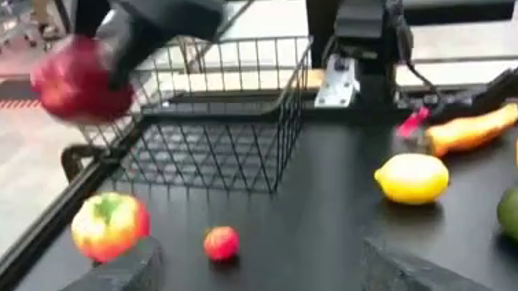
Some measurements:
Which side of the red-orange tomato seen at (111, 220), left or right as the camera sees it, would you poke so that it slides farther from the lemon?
Right.
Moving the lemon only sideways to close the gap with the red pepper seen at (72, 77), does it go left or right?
Left.
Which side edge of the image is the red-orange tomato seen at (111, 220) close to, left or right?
Left.
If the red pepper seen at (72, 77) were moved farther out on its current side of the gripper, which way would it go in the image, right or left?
Left.
